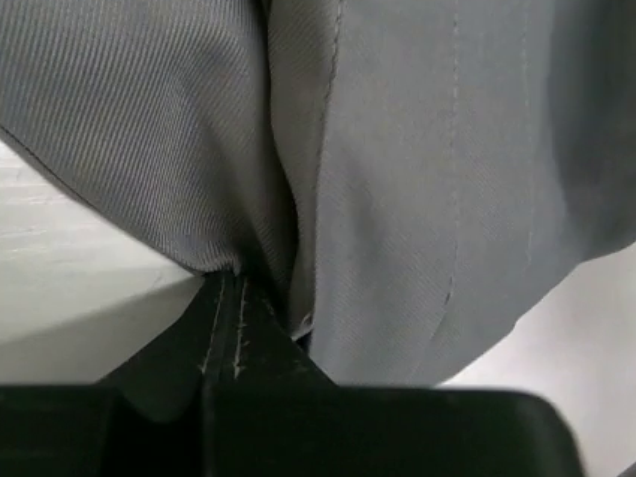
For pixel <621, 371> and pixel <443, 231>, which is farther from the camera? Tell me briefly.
Between pixel <621, 371> and pixel <443, 231>, the one lying at greater depth is pixel <621, 371>.
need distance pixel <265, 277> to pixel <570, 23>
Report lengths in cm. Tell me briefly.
The vector from pixel <265, 277> to pixel <570, 23> has a length of 15.0 centimeters.
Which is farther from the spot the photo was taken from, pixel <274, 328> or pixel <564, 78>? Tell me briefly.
Of pixel <274, 328> and pixel <564, 78>, the camera is farther from pixel <564, 78>.
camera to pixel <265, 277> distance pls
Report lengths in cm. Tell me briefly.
Pixel <265, 277> lies at roughly 14.6 centimeters from the camera.
